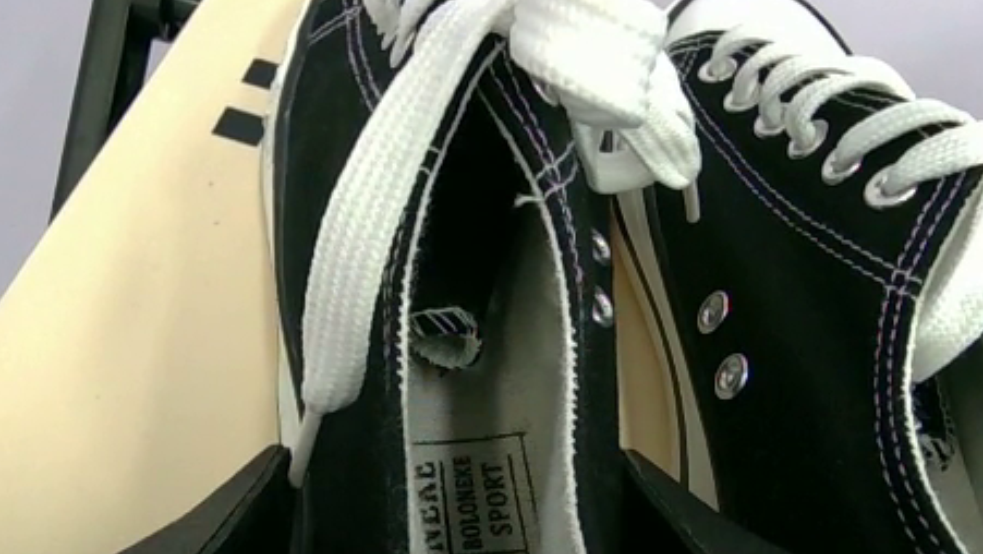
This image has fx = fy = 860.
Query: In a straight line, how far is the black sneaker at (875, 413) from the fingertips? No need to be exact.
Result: approx. 3 inches
